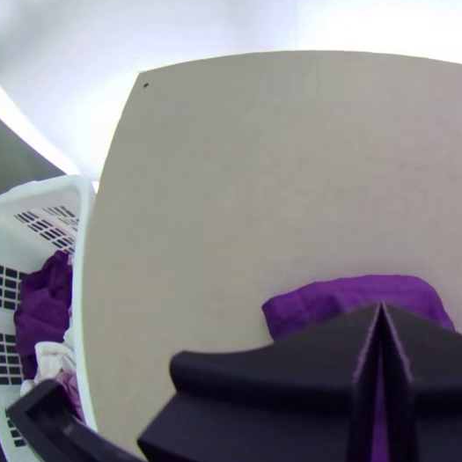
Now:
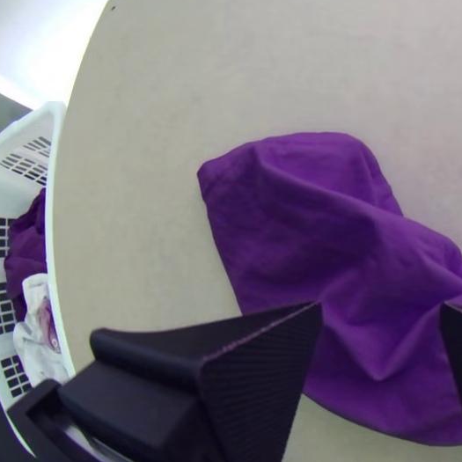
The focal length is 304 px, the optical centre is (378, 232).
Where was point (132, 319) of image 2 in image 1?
hidden
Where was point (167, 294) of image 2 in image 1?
hidden
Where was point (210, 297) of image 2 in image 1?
hidden
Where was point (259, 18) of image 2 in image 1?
[312, 133]
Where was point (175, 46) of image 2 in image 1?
[221, 151]
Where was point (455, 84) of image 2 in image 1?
out of view
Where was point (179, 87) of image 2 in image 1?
[231, 203]
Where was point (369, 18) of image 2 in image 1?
[422, 143]
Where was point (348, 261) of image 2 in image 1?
hidden
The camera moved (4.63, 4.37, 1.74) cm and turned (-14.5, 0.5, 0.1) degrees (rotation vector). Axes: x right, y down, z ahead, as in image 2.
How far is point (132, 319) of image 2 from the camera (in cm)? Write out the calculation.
Same point in image 1: hidden, so can't triangulate
Estimated depth ≈ 18.7 cm
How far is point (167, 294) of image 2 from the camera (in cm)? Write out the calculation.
Same point in image 1: hidden, so can't triangulate
Estimated depth ≈ 19.3 cm
